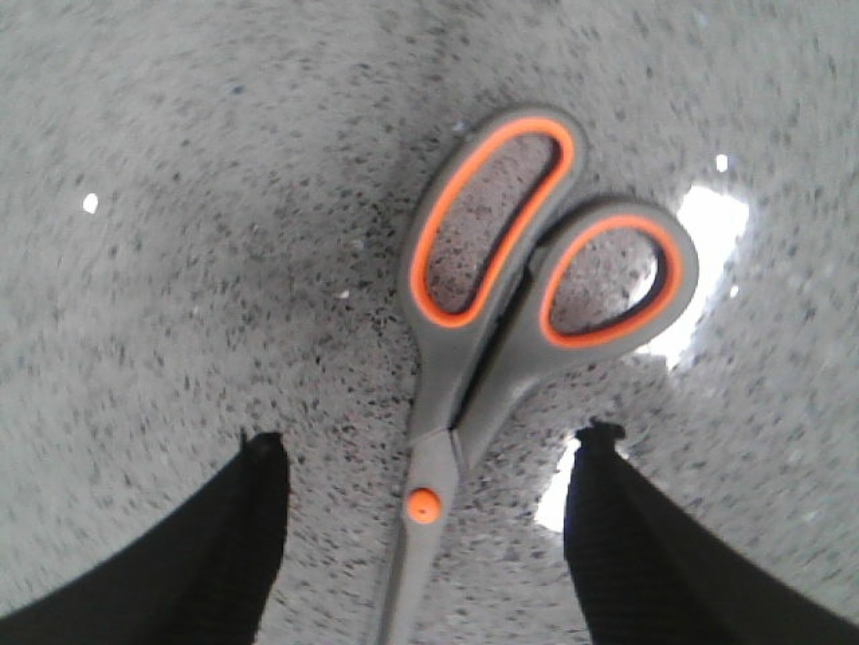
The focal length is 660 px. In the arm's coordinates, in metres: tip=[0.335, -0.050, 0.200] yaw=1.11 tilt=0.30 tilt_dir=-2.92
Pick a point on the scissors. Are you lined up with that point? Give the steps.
Scissors: at (490, 350)
Spot straight below the gripper: (473, 377)
Error right in the picture ≈ 0.004 m
Error up in the picture ≈ 0.008 m
Picture right, in the arm's axes = (cos(yaw), sin(yaw)) = (cos(1.11), sin(1.11)) = (0.445, 0.896)
Picture up, in the arm's axes = (-sin(yaw), cos(yaw)) = (-0.896, 0.445)
Move = error right × picture right + error up × picture up = 0.004 × (0.445, 0.896) + 0.008 × (-0.896, 0.445) = (-0.005, 0.007) m
Goal = tip + move = (0.335, -0.050) + (-0.005, 0.007) = (0.330, -0.043) m
Distance to move = √((-0.005)² + 0.007²) = 0.009 m
Lined up (within 0.02 m)? 0.009 < 0.02, so yes
